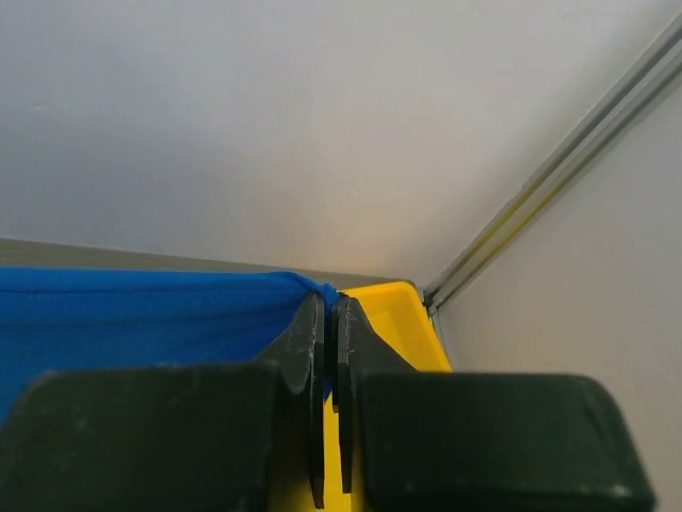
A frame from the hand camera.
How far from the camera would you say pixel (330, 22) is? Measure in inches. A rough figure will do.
13 inches
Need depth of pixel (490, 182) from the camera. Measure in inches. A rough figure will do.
20 inches
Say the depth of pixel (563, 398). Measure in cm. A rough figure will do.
3 centimetres
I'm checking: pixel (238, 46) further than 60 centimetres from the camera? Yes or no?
No
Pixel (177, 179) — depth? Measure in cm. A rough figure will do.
46 centimetres
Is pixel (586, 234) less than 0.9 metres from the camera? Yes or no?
Yes
